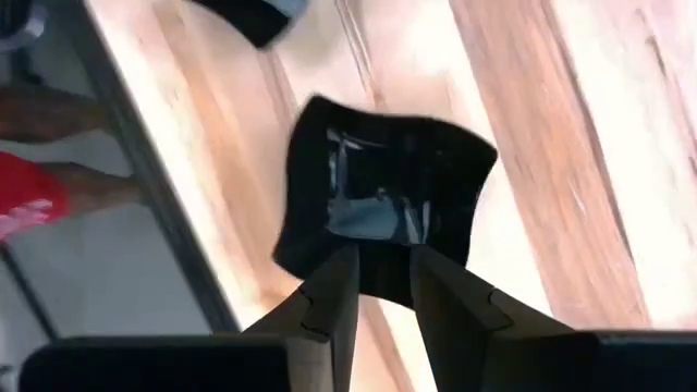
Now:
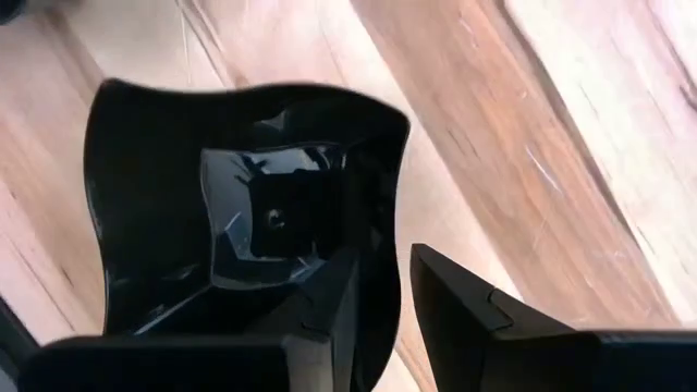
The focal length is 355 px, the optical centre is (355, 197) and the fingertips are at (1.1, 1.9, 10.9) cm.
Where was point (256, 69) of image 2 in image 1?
[392, 91]
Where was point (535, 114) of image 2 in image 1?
[580, 158]
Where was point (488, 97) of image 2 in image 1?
[549, 140]
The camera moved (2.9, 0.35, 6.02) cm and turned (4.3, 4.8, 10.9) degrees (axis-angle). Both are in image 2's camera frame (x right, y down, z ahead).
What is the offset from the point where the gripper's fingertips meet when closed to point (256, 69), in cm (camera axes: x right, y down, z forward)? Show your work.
In image 1: (392, 91)
Lens distortion: small
Corrected for the turn = (392, 91) rotated by (-4.3, -4.8, -10.9) degrees = (344, 117)
Disparity in x = 344 - 256 = 88 px
Pixels from centre = 344 - 355 = -11 px
Depth = (focal length · move right - pixels from centre · move ahead) / disparity = (355 · 2.9 - (-11) · 6.02) / 88 = (1029.5 - (-66.22)) / 88 = 1095.72 / 88 = 12.5 cm
Right of the camera = (x - centre x) · depth / focal length = (256 - 355) · 12.5 / 355 = -3.5 cm
Down from the camera = (y - centre y) · depth / focal length = (69 - 197) · 12.5 / 355 = -4.5 cm
Offset = (right, down, depth) - fingertips = (-3.5, -4.5, 12.5) - (1.1, 1.9, 10.9) = (-4.6, -6.4, 1.6) cm
Would the fingertips close on that exact spot? no
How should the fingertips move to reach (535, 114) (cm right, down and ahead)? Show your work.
In image 1: (580, 158)
Lens distortion: small
Corrected for the turn = (580, 158) rotated by (-4.3, -4.8, -10.9) degrees = (530, 149)
Disparity in y = 149 - 114 = 35 px
Pixels from centre = 149 - 197 = -48 px
Depth = (focal length · move down - pixels from centre · move ahead) / disparity = (355 · 0.35 - (-48) · 6.02) / 35 = (124.25 - (-288.96)) / 35 = 413.21 / 35 = 11.8 cm
Right of the camera = (x - centre x) · depth / focal length = (535 - 355) · 11.8 / 355 = 6.0 cm
Down from the camera = (y - centre y) · depth / focal length = (114 - 197) · 11.8 / 355 = -2.8 cm
Offset = (right, down, depth) - fingertips = (6.0, -2.8, 11.8) - (1.1, 1.9, 10.9) = (4.9, -4.7, 0.9) cm
Would the fingertips close on that exact spot? no
